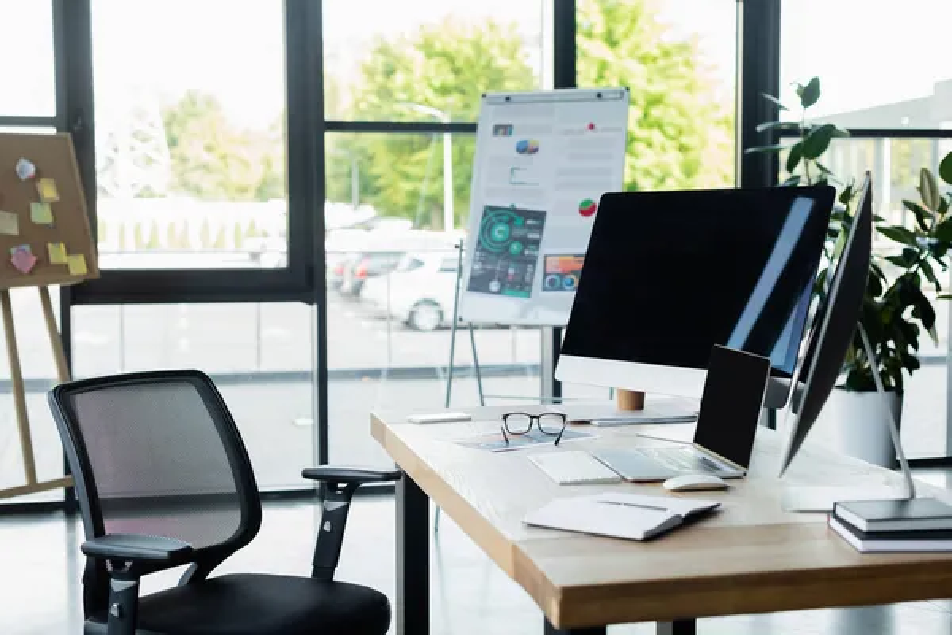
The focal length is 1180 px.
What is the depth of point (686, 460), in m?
2.226
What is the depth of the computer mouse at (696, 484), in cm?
199.7
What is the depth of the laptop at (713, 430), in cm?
217.8
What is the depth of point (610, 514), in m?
1.758
